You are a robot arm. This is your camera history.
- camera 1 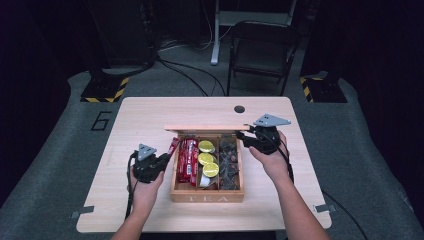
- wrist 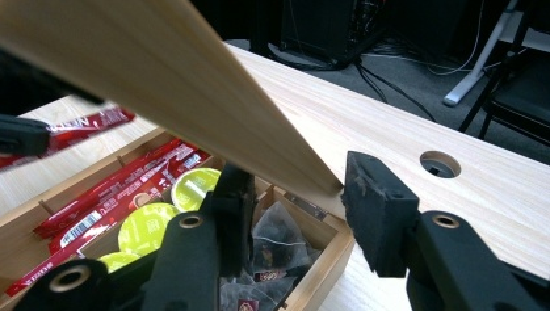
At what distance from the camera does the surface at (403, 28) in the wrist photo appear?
1.825 meters.
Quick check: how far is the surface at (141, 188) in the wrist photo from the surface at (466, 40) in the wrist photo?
2.105 meters.
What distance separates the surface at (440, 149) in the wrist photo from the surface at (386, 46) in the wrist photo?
1.889 meters.
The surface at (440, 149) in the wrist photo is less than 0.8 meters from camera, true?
Yes.
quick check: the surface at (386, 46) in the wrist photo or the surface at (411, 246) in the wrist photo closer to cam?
The surface at (411, 246) in the wrist photo.
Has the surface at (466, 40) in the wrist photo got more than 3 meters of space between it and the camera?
No.
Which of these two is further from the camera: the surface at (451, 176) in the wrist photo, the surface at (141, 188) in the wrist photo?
The surface at (451, 176) in the wrist photo.
